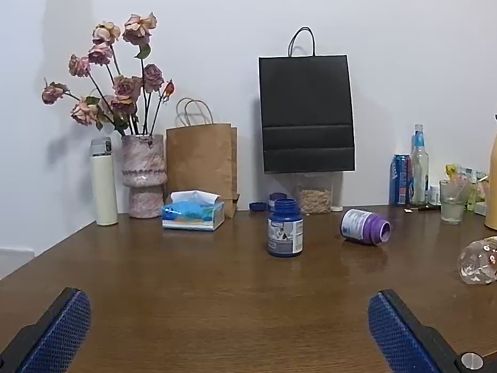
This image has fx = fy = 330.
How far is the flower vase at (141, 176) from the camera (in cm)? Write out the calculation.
Physical size: about 12.8 cm
Endpoints: (122, 176), (167, 176)
Size in pixels = 167 - 122 = 45 px
Distance from the camera = focal length * physical size / size in pixels = 330 * 12.8 / 45 = 93.9 cm
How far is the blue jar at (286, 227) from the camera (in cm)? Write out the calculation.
Physical size: about 6.1 cm
Endpoints: (267, 227), (302, 227)
Size in pixels = 302 - 267 = 35 px
Distance from the camera = focal length * physical size / size in pixels = 330 * 6.1 / 35 = 57.5 cm
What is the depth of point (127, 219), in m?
0.918
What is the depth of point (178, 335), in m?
0.334
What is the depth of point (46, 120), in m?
0.984
